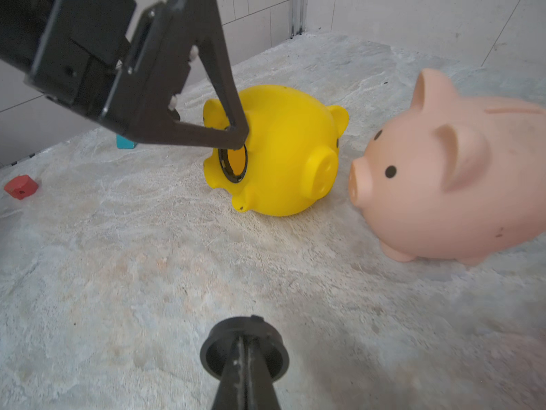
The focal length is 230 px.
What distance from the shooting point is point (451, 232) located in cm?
15.2

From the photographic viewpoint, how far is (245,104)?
0.615 feet

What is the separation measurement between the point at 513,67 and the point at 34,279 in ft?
2.205

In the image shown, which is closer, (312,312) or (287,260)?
(312,312)

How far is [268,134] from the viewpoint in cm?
17.4

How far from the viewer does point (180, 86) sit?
11.7 centimetres

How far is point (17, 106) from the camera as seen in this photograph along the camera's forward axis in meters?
0.352

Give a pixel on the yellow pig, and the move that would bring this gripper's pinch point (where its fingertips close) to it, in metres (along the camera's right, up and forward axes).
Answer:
[285, 152], offset (0.020, 0.091, 0.082)

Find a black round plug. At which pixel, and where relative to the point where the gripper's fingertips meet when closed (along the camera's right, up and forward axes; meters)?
(214, 349), offset (-0.013, 0.000, -0.002)

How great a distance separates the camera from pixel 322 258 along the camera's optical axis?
0.696 feet

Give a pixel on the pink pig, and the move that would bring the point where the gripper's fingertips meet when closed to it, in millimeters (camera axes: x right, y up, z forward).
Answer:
[458,184], offset (110, 65, 47)

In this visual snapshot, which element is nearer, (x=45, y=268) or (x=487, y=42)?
(x=45, y=268)

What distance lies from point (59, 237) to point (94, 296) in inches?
4.00

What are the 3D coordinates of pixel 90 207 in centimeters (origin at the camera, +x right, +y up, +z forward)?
(-23.1, -0.3, 26.4)

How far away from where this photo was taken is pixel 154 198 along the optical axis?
0.268 metres

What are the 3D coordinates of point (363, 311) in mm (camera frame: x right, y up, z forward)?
(68, -77, 184)

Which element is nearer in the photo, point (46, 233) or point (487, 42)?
point (46, 233)

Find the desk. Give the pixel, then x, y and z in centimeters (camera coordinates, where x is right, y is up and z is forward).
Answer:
(140, 283), at (-12.6, -6.9, 20.0)

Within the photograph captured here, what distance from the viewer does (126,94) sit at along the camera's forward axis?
0.317 ft

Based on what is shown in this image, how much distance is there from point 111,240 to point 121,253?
2.6 cm

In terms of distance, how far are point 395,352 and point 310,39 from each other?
59.0cm
